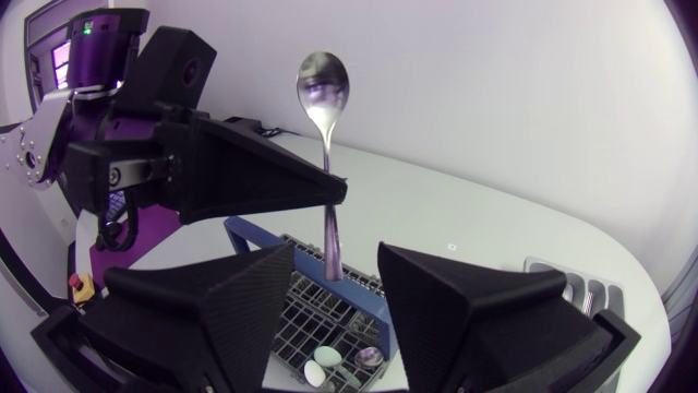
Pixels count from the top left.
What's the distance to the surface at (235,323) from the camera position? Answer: 0.061 m.
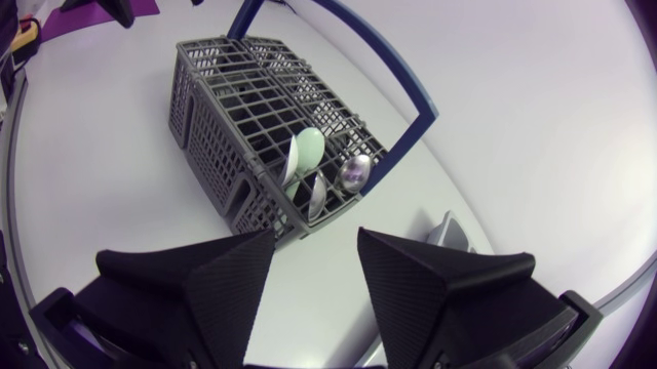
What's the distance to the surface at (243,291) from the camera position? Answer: 0.081 m.
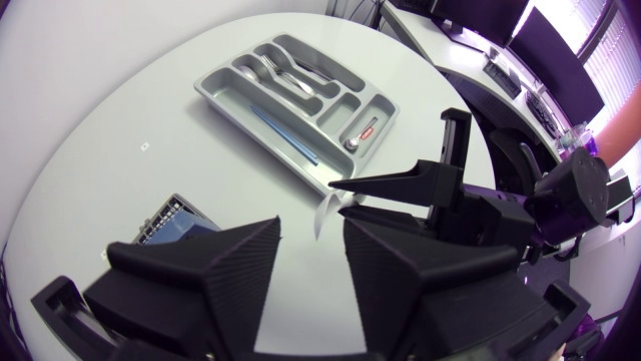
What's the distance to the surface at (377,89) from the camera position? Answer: 0.486 m.
